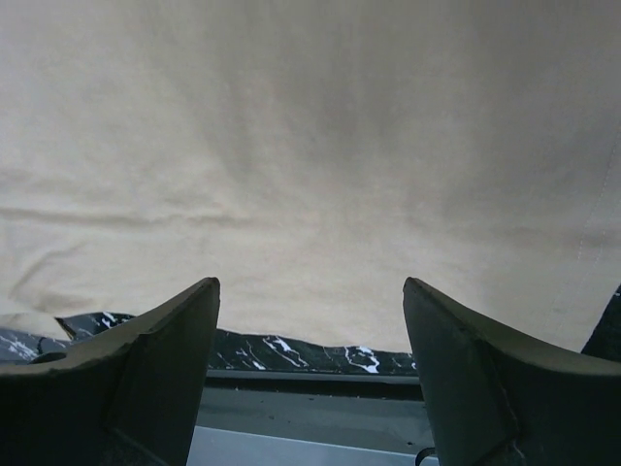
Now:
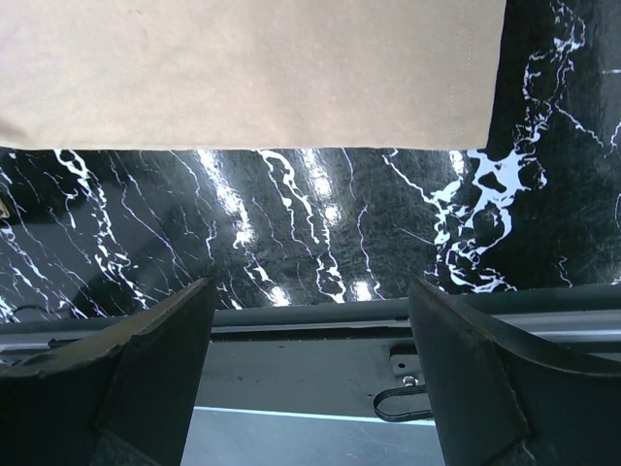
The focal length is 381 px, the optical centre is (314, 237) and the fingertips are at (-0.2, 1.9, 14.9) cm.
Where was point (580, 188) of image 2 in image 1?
out of view
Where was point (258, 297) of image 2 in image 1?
[281, 362]
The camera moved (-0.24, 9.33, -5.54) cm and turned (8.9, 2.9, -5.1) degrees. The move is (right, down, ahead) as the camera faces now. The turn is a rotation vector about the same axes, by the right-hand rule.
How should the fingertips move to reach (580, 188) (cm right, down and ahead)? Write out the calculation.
Match in image 1: out of view, so can't triangulate
Depth ≈ 22.0 cm
Right of the camera ≈ 15.6 cm
Down from the camera ≈ -2.8 cm
From the fingertips = (right, down, depth) − fingertips = (15.6, -2.8, 22.0) − (-0.2, 1.9, 14.9) = (15.8, -4.7, 7.1) cm
Would the fingertips close on that exact spot? no
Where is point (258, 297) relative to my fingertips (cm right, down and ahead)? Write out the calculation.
Match in image 1: (281, 362)
Lens distortion: small
With the camera's turn undone = (281, 362) rotated by (-8.9, -2.9, 5.1) degrees = (244, 428)
Disparity in y = 428 − 297 = 131 px
Pixels from centre = 428 − 237 = 191 px
Depth = (focal length × move down − pixels from centre × move ahead) ÷ disparity = (381 × 9.33 − 191 × (-5.54)) ÷ 131 = (3554.73 − (-1058.14)) ÷ 131 = 4612.87 ÷ 131 = 35.2 cm
Right of the camera = (x − centre x) × depth ÷ focal length = (258 − 314) × 35.2 ÷ 381 = -5.2 cm
Down from the camera = (y − centre y) × depth ÷ focal length = (297 − 237) × 35.2 ÷ 381 = 5.5 cm
From the fingertips = (right, down, depth) − fingertips = (-5.2, 5.5, 35.2) − (-0.2, 1.9, 14.9) = (-5.0, 3.6, 20.3) cm
Would the fingertips close on that exact spot? no
